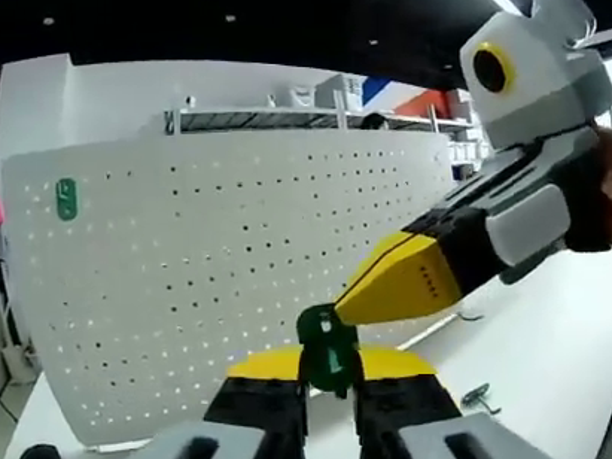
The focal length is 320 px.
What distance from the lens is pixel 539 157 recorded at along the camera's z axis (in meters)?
0.103

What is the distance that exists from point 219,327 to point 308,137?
0.877 ft

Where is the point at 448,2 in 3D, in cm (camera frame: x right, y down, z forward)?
(149.2, -236.4, 242.2)

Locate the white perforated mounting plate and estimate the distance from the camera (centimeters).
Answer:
(219,271), 35.5 centimeters

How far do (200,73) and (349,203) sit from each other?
2933 millimetres

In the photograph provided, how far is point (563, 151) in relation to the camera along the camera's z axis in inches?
3.43

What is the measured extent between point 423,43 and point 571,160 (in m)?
4.046

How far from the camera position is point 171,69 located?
101.37 inches

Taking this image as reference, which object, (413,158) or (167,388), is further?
(413,158)

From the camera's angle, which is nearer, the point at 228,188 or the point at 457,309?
the point at 228,188

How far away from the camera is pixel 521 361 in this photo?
0.349m

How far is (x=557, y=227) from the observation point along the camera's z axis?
0.083 metres

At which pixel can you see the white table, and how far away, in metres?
(548, 349), 0.346 metres

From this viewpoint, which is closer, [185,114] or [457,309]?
[457,309]

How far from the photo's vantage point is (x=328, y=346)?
0.365 ft

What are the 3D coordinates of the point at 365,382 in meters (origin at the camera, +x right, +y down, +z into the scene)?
(0.016, 0.043, 0.080)

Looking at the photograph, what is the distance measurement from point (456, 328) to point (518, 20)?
548mm

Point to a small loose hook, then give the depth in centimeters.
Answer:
(478, 397), 31.0 centimeters

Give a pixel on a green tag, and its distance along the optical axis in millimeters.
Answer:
[64,198], 265 millimeters

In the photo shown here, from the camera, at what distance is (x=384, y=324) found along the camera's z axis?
48.1 centimetres

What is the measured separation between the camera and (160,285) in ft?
1.054
